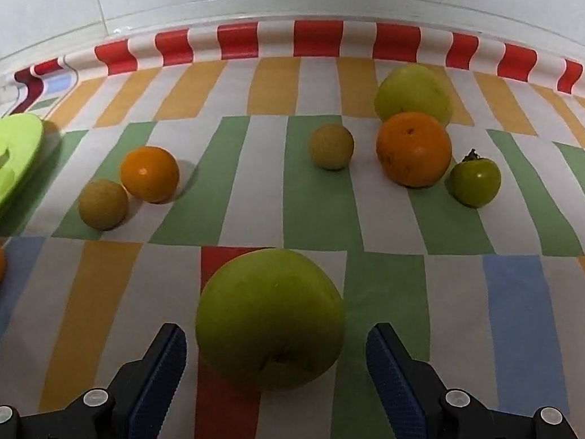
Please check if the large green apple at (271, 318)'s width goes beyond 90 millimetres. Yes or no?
No
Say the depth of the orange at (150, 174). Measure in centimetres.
About 17.3 centimetres
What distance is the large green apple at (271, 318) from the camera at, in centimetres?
About 9.5 centimetres
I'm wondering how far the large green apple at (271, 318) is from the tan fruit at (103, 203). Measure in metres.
About 0.122 metres
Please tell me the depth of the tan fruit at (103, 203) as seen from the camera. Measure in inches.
About 6.6 inches
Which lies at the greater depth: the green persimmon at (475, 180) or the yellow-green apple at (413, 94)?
The yellow-green apple
